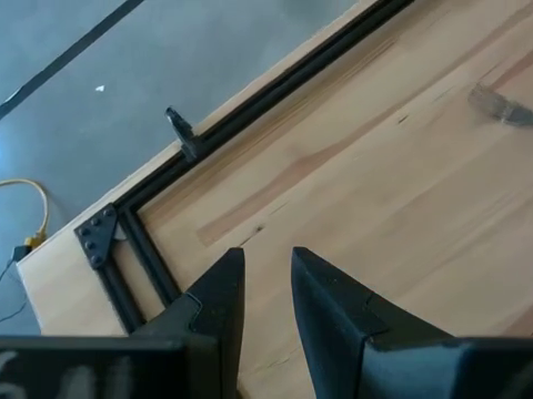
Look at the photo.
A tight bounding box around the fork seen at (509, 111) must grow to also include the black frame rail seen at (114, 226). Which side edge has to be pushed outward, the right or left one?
left
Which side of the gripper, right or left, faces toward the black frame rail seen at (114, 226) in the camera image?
left
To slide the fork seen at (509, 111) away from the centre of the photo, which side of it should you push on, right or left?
left
